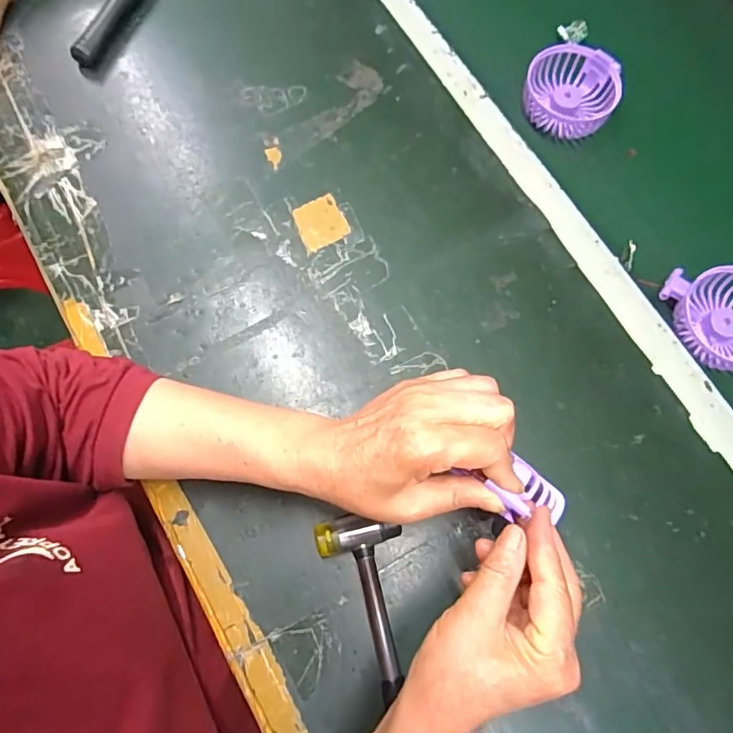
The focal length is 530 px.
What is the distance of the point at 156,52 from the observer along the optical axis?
53.9 cm

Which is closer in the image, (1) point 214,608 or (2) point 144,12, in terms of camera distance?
(1) point 214,608

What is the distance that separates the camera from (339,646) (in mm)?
367

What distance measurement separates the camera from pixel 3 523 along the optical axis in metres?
0.264

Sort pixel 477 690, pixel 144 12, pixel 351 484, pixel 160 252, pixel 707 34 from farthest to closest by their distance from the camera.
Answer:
pixel 707 34 → pixel 144 12 → pixel 160 252 → pixel 351 484 → pixel 477 690

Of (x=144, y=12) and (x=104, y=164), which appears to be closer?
(x=104, y=164)

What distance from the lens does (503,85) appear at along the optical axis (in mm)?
753

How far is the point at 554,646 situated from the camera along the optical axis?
253 millimetres

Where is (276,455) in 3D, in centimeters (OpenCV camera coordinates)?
(-5.5, 5.6, 32.1)

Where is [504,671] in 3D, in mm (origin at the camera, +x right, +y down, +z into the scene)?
(69, 153, 251)

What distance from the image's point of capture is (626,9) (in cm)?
67.2

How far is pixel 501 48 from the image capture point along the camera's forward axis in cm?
73.2

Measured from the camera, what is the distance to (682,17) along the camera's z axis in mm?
651

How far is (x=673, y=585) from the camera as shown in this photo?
1.252ft

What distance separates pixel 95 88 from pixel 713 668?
2.351 ft

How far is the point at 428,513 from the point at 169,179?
380 millimetres

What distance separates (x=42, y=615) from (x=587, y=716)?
0.357 metres

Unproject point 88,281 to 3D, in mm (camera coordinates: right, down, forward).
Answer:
(-237, -71, 459)

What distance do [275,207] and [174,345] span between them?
15.2cm

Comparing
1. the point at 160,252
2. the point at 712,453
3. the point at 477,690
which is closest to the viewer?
the point at 477,690

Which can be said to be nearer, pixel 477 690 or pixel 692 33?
pixel 477 690

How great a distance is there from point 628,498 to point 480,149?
331 millimetres

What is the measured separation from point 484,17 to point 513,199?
40.2 cm
